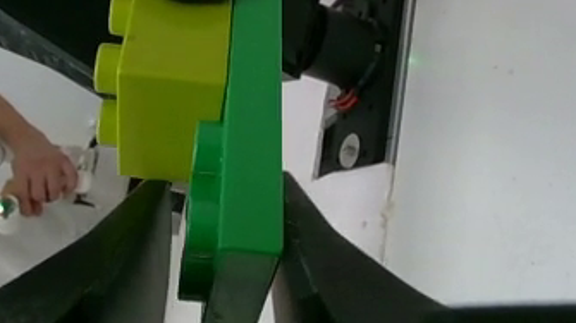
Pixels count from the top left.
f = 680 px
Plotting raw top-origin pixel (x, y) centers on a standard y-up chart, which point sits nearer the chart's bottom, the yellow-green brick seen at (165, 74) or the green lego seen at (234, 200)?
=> The yellow-green brick.
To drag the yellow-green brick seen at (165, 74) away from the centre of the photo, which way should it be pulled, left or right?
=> Left.
